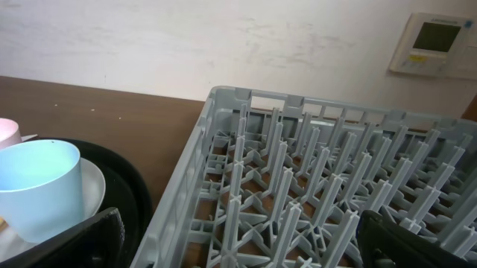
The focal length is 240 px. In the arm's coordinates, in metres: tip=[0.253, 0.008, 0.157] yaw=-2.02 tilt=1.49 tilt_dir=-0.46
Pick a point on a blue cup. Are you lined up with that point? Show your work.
Blue cup: at (40, 168)
Where the gripper would land, going straight down: below the picture
Offset right in the picture ~ -0.200 m
Offset up in the picture ~ 0.136 m
Picture right, in the arm's axes = (cos(yaw), sin(yaw)) = (cos(-2.02), sin(-2.02)) = (-0.434, -0.901)
Picture up, in the arm's axes = (-sin(yaw), cos(yaw)) = (0.901, -0.434)
Move = offset right * picture right + offset up * picture up = -0.200 * (-0.434, -0.901) + 0.136 * (0.901, -0.434) = (0.209, 0.121) m
Target = tip + move = (0.253, 0.008) + (0.209, 0.121) = (0.462, 0.129) m
Length of the move = sqrt(0.209**2 + 0.121**2) = 0.241 m
Lined up (within 0.02 m)? 0.241 >= 0.02, so no
